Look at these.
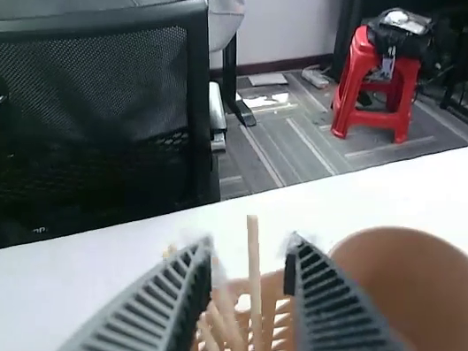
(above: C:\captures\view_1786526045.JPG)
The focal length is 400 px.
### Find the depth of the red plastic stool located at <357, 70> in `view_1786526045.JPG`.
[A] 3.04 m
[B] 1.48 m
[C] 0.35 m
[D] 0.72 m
B

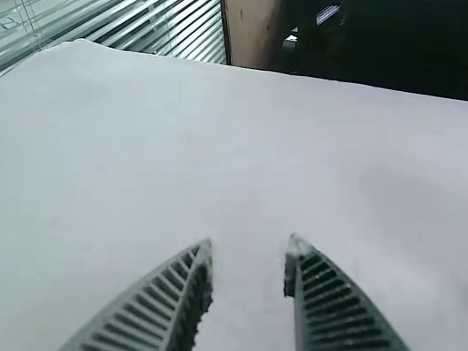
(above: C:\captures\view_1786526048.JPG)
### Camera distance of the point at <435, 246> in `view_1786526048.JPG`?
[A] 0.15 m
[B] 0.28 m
B

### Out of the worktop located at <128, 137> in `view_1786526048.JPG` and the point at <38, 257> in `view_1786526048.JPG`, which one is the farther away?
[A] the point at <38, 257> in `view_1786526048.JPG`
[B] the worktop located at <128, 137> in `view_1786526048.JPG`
B

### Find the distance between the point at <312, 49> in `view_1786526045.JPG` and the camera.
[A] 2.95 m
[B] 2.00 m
B

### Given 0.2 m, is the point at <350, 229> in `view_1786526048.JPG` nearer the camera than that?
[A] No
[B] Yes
A

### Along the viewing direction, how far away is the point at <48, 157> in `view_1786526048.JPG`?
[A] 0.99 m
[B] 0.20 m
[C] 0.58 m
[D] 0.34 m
D

